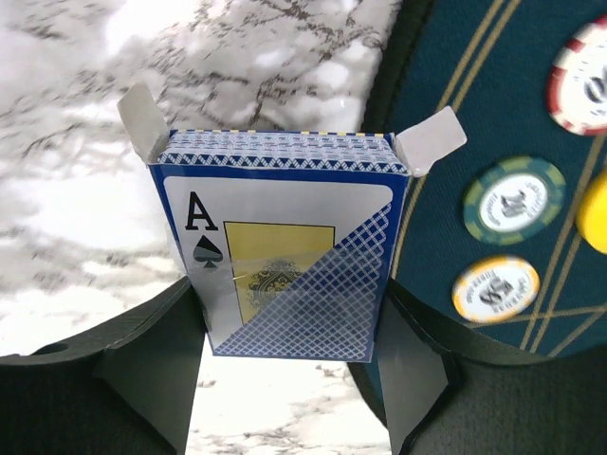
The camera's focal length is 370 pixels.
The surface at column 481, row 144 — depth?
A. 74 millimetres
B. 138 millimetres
B
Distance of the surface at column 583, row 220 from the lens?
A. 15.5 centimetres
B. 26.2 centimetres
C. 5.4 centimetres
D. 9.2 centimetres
A
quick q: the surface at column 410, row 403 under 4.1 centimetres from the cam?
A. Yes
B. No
B
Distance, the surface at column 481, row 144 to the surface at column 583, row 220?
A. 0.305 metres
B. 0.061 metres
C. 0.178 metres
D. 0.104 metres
B
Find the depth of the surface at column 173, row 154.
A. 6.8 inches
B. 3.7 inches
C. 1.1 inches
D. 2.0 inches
B
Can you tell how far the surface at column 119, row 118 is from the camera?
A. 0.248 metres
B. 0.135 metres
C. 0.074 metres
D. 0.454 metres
B
